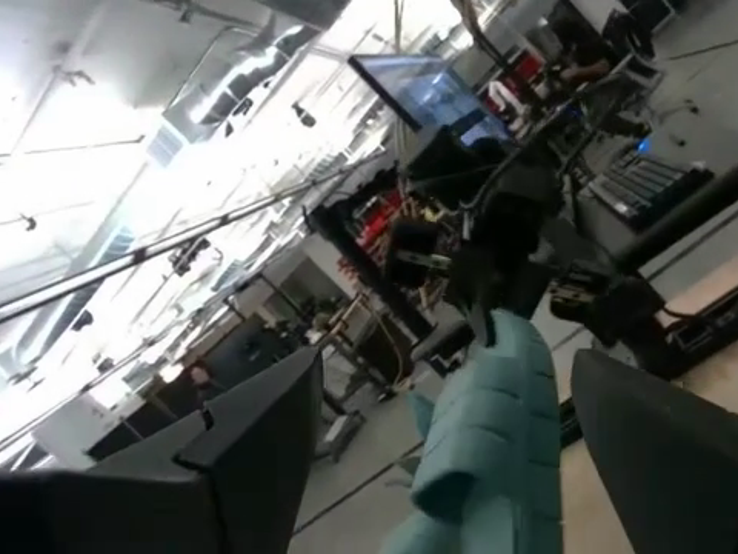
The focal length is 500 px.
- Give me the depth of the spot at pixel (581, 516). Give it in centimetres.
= 55.0
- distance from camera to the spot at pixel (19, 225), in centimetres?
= 351.8
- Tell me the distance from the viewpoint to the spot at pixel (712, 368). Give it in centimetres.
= 58.0
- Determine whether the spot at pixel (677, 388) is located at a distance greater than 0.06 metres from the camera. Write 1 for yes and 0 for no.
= 1
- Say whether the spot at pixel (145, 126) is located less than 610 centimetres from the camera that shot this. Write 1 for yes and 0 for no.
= 1
